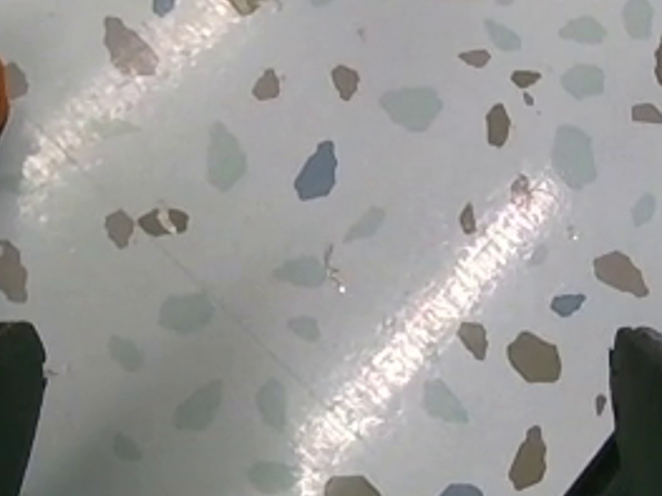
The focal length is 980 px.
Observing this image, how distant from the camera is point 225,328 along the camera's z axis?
28.7 centimetres

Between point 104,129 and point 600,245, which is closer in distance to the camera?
point 104,129

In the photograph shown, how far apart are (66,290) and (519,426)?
0.141 meters

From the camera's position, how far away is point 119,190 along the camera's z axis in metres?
0.284

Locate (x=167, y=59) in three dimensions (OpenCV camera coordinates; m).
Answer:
(-0.048, -0.056, 0.291)

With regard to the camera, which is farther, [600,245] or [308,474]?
[600,245]

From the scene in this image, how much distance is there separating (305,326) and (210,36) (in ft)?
0.299

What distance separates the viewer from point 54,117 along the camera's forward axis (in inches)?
11.12

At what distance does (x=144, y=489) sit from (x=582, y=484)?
133mm

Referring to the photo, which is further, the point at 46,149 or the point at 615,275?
the point at 615,275

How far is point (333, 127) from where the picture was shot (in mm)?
300

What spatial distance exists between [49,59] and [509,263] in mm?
151

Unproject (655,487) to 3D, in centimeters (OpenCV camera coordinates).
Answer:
(4.2, 3.1, 12.6)

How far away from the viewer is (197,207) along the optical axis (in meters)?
0.289

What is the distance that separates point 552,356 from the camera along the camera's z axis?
30.7cm

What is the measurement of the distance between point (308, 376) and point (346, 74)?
92 millimetres

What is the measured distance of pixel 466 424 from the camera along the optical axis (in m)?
0.300

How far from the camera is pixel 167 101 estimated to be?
11.40 inches

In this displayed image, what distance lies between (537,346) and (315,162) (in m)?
0.090

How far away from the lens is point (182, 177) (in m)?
0.288

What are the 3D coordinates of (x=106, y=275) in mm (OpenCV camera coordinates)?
(-63, 8, 282)
